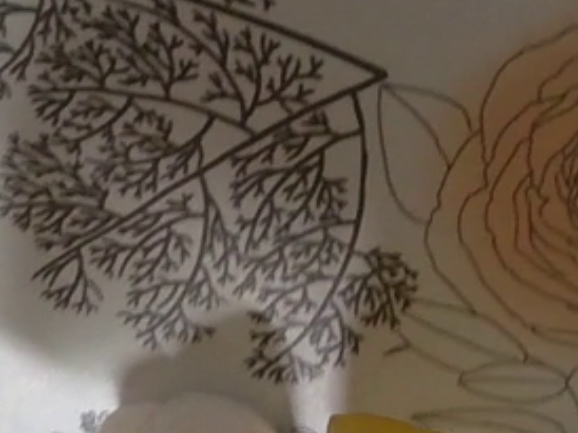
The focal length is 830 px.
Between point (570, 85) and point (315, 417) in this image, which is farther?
point (315, 417)

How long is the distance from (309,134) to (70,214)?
2.9 cm

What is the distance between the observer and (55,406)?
10.7 centimetres

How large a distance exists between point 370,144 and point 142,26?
0.027 meters

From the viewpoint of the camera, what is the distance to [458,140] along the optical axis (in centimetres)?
8.8

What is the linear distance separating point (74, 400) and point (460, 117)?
6.0 cm

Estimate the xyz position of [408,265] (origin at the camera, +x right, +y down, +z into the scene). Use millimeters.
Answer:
(13, 5, 95)

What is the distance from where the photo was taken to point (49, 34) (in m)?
0.085

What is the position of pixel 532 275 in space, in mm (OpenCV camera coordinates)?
(26, 6, 94)

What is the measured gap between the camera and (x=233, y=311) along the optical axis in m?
0.099

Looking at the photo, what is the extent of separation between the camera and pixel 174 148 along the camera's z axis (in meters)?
0.090

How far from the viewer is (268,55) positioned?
8.5cm

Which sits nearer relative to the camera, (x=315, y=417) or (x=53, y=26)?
(x=53, y=26)

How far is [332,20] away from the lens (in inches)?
3.27

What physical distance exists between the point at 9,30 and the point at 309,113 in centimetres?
3.4

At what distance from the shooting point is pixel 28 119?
0.090m

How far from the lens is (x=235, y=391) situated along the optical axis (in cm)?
10.4

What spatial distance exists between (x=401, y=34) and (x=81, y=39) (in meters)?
0.033

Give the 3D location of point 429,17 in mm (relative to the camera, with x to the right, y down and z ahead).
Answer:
(14, -20, 83)

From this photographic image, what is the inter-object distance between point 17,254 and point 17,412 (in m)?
0.024
